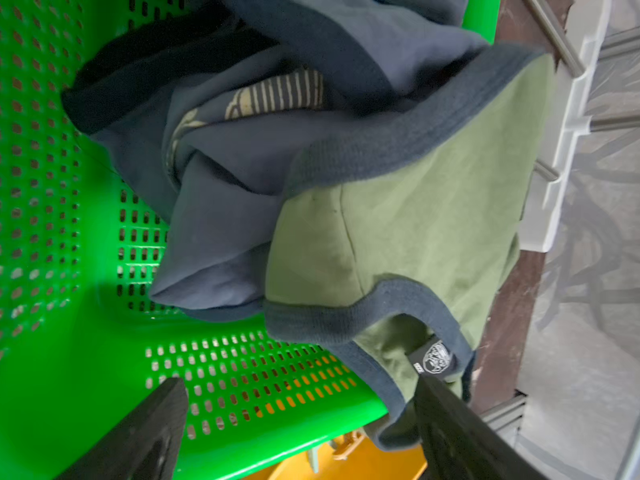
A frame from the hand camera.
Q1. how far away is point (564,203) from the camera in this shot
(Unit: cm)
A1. Somewhere near 65.3 centimetres.

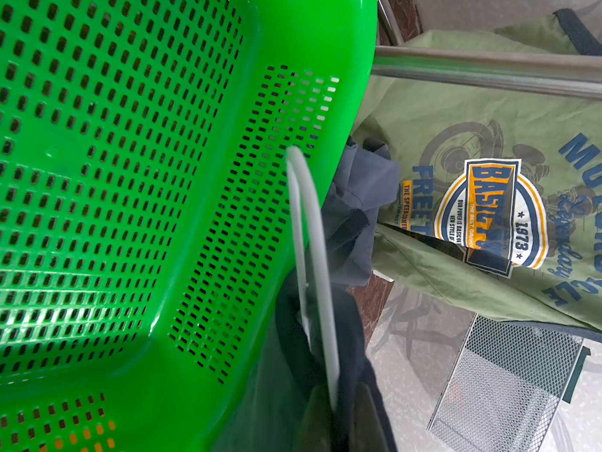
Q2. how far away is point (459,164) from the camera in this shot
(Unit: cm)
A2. Somewhere near 34.7 centimetres.

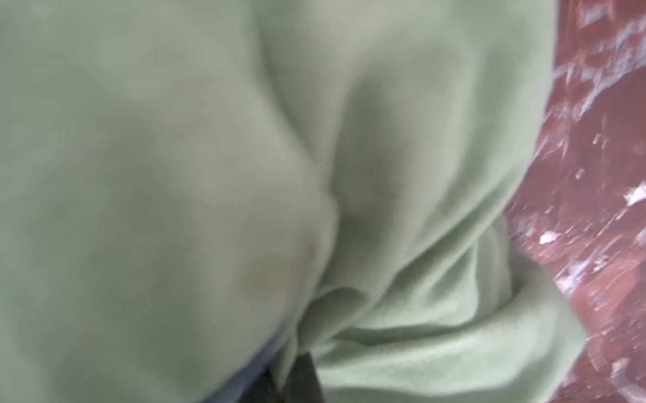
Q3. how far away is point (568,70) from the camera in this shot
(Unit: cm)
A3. Somewhere near 19.5 centimetres.

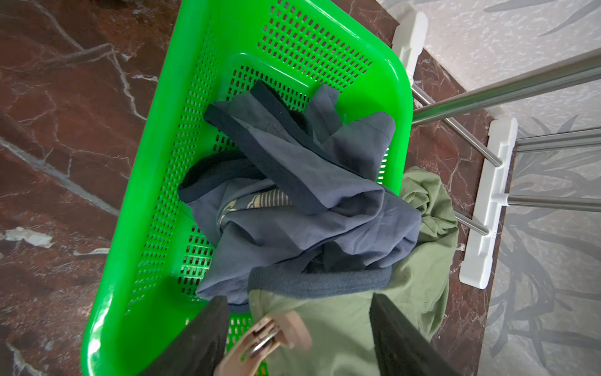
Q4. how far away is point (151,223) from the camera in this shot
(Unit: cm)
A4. Somewhere near 16.6 centimetres.

